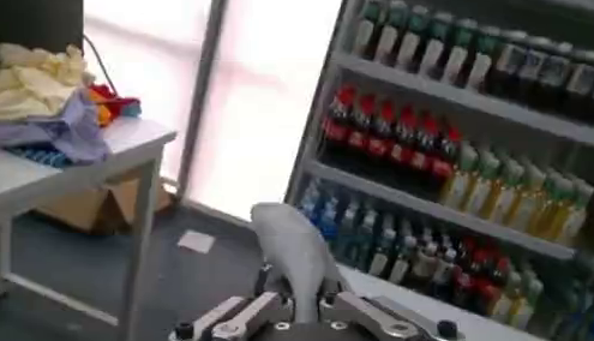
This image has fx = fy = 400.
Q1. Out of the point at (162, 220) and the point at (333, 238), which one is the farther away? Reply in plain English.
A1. The point at (162, 220) sits farther back.

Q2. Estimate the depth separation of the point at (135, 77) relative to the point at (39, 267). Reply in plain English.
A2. 0.63m behind.

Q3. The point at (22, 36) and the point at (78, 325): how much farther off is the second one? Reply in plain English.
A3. The gap is 0.41m.

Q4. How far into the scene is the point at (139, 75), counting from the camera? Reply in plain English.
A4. It's roughly 2.09m from the lens.

